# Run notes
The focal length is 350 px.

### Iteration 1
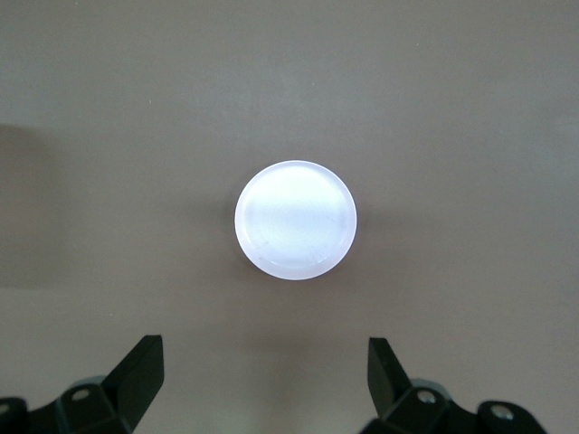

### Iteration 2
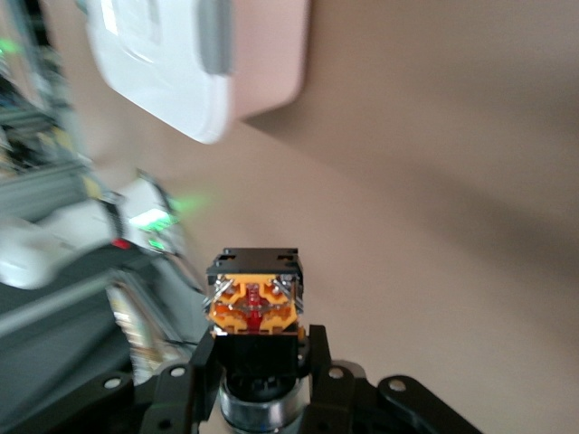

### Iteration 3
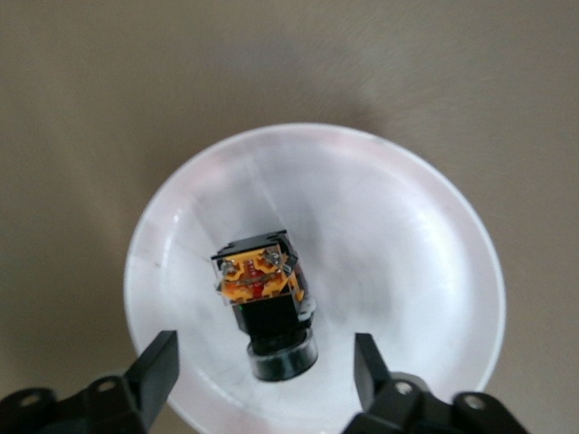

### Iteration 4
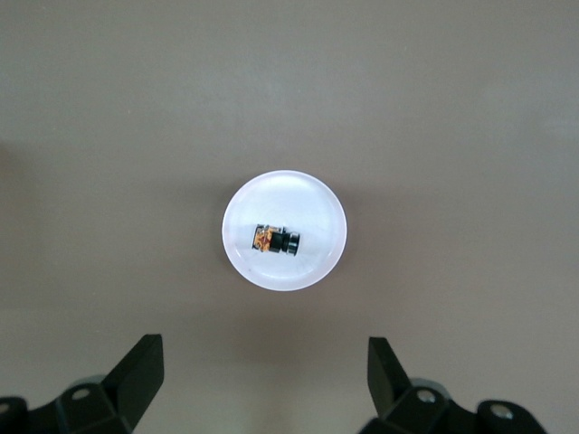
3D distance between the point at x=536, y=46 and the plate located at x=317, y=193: 375 millimetres
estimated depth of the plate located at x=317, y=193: 517 millimetres
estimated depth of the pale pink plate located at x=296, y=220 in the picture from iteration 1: 541 millimetres
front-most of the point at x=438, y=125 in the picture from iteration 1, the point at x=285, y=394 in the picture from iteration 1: the point at x=438, y=125 in the picture from iteration 1
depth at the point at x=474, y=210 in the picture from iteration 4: 543 millimetres
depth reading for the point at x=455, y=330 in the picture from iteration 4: 585 millimetres
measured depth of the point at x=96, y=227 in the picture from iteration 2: 865 millimetres
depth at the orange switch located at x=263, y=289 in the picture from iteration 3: 153 millimetres
